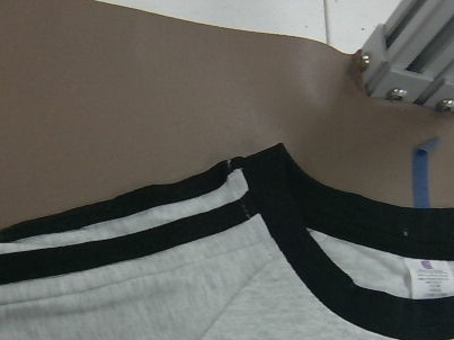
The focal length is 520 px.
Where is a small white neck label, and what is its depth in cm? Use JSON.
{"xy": [432, 276], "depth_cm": 26.6}
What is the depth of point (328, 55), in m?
0.299
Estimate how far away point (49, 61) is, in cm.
25.0
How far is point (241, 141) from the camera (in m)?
0.265
